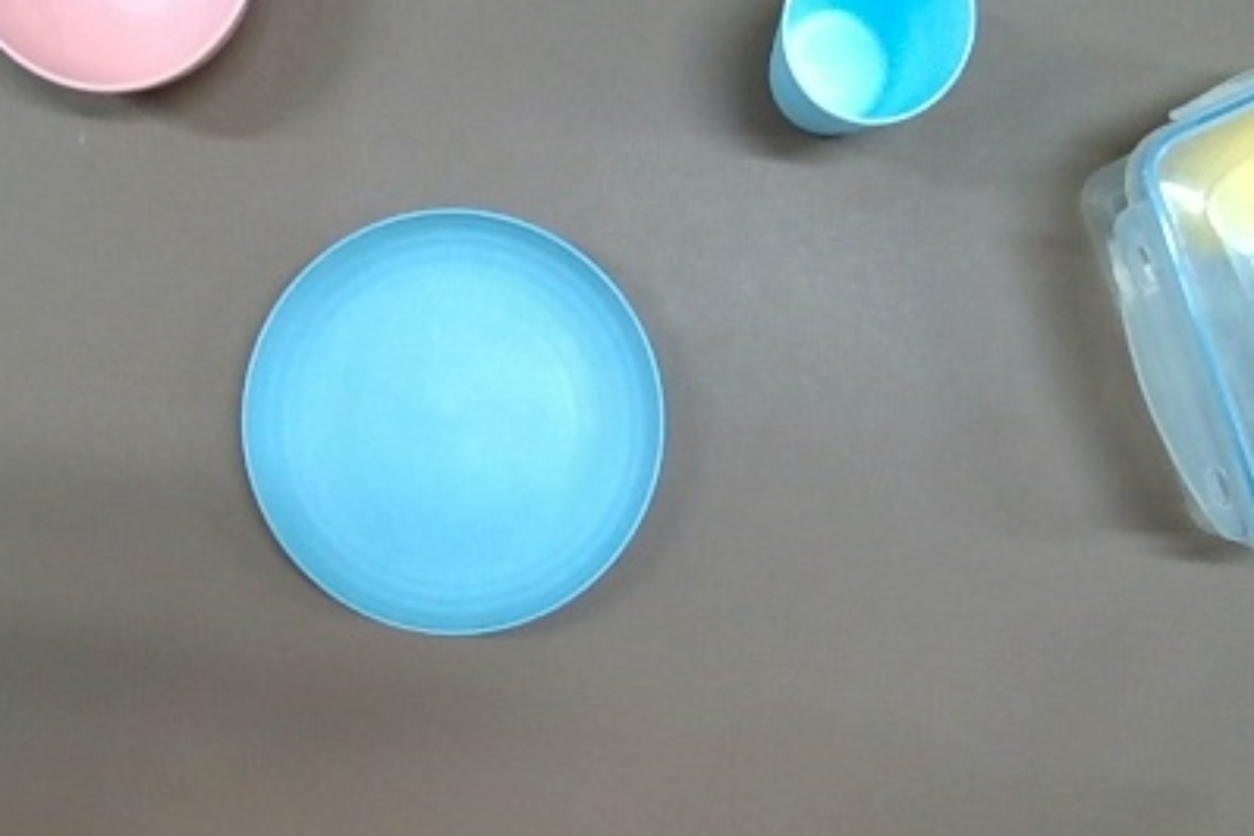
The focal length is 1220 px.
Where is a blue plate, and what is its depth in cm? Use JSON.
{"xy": [451, 385], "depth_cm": 59.0}
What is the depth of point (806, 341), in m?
0.58
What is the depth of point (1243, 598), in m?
0.60
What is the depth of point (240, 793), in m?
0.63
